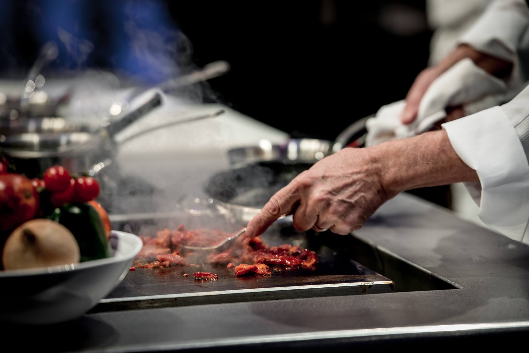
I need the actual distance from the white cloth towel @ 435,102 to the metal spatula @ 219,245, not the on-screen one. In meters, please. around 0.480 meters
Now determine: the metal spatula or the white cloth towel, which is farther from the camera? the white cloth towel
